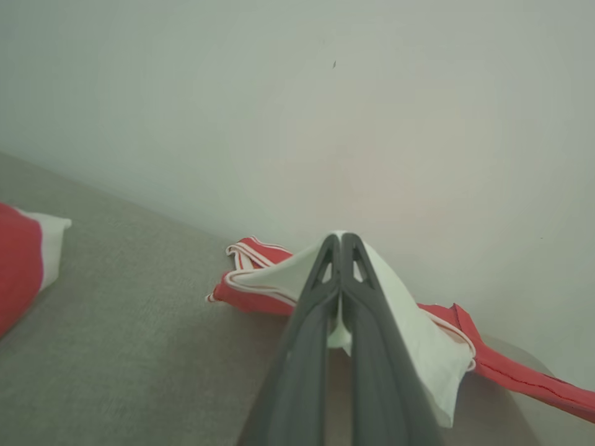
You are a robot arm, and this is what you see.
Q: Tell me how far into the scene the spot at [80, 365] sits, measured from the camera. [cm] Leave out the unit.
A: 18.8
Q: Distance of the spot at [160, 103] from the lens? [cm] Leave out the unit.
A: 45.2
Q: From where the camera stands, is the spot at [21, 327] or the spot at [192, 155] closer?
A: spot at [21, 327]
